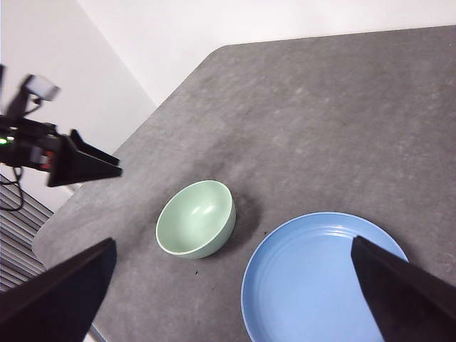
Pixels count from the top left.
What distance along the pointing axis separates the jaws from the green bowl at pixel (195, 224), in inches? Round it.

About 15 inches.

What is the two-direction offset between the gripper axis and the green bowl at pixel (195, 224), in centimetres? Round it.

7 centimetres left and 22 centimetres down.

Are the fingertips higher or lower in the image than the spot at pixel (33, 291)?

Higher.

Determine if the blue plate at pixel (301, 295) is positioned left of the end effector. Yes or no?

No.

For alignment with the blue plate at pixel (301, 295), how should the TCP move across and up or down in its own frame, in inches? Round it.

3 inches right and 8 inches down.

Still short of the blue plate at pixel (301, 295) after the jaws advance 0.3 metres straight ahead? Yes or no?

No.

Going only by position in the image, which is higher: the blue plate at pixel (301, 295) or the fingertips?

The fingertips.

